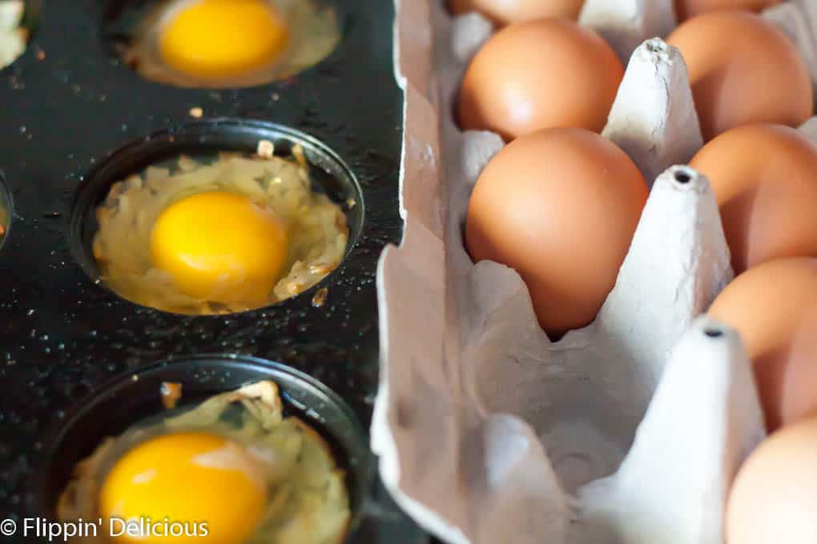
> Taking 20 cm as the threshold, is the egg yolk at x=220, y=248 beyond it from the camera? Reply YES or NO.
YES.
> Work out how far the egg yolk at x=220, y=248 is from the brown egg at x=558, y=219. Reply in plain English.
Roughly 9.2 cm.
> How far is the raw egg at x=218, y=233 from me, looking through this camera? Reply in plain English.
Roughly 36.6 cm.
> What's the depth to the brown egg at x=558, y=219? Reply in plain English.
Depth: 33.0 cm.
> Estimate the distance between the camera and the spot at x=617, y=350. Reply in plain English.
Depth: 33.8 cm.
> Let me know the depth of the spot at x=283, y=261. Reply in plain English.
About 37.4 cm from the camera.
